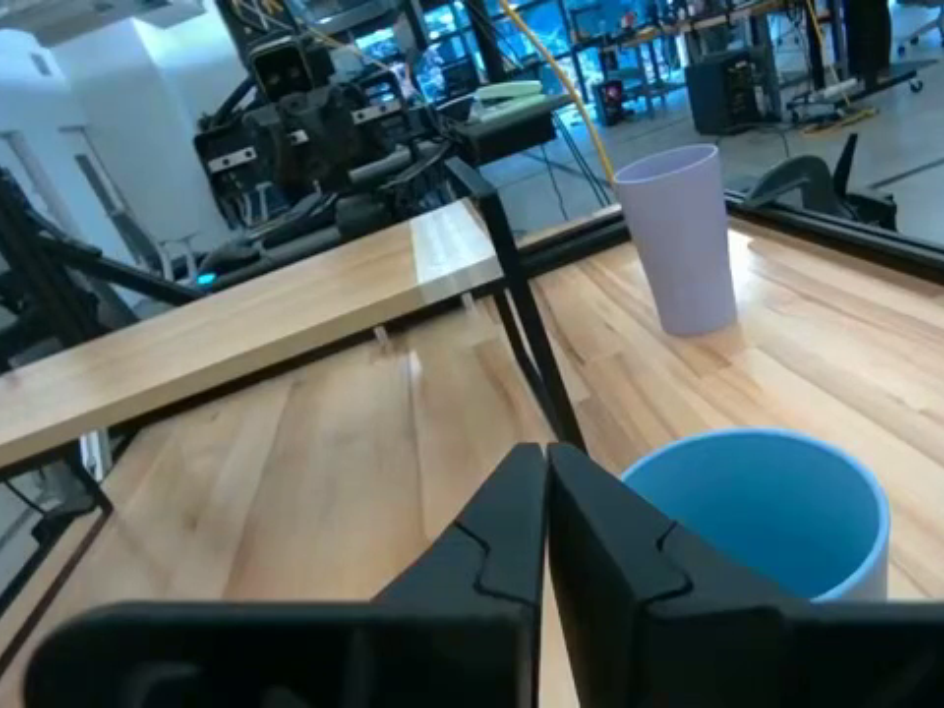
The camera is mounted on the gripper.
Operator: How far should you strafe to line up with the blue cup in millimeters?
Robot: 84 mm right
Operator: How much more must the gripper move forward for its fingers to be level with the blue cup in millimeters?
Robot: 87 mm
Operator: Homework: in the wrist camera image, how far above or below the gripper axis is the blue cup in millimeters?
Robot: 62 mm down
